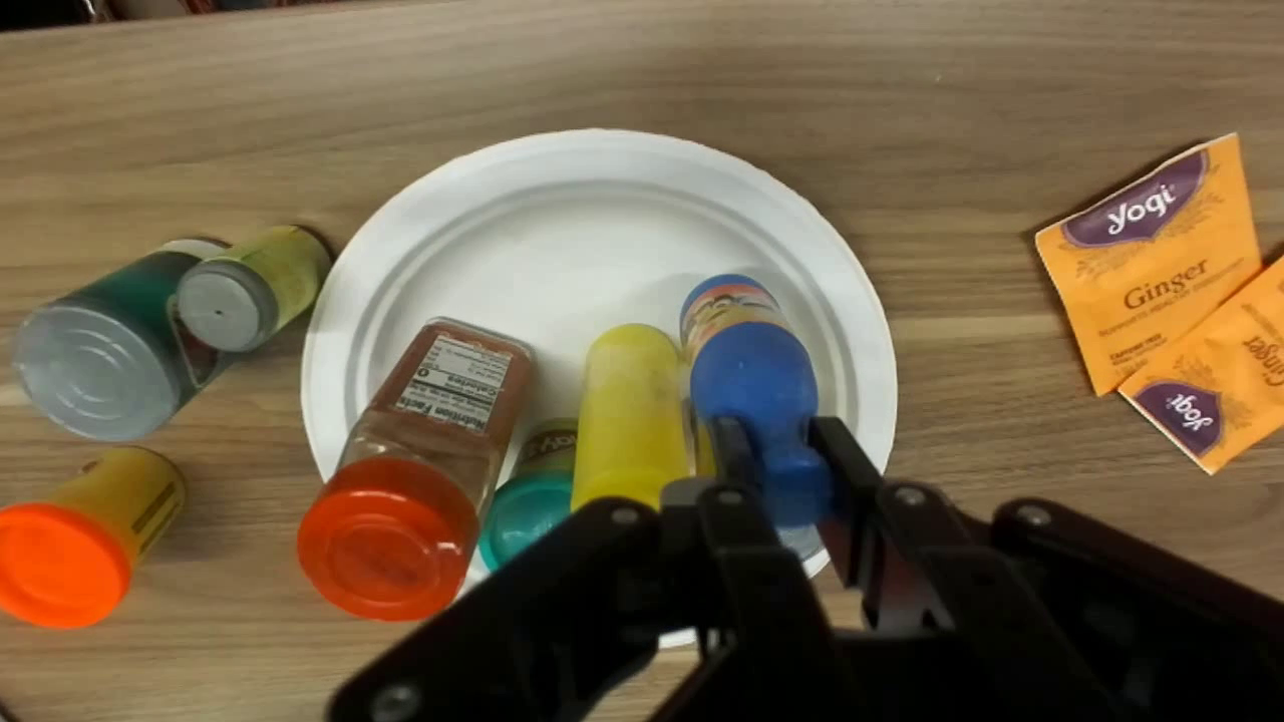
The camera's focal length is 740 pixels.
To get to the spot where the red-capped spice bottle near x=389, y=527 is, the blue bottle near x=746, y=354 should go, by the camera's axes, 0.09 m left, 0.04 m down and 0.00 m forward.
To place the blue bottle near x=746, y=354 at the orange sachet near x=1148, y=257, the robot would have to move it horizontally to the right in the image.
The horizontal direction the orange sachet must move in the image to reach the white plate near x=550, y=242 is left.
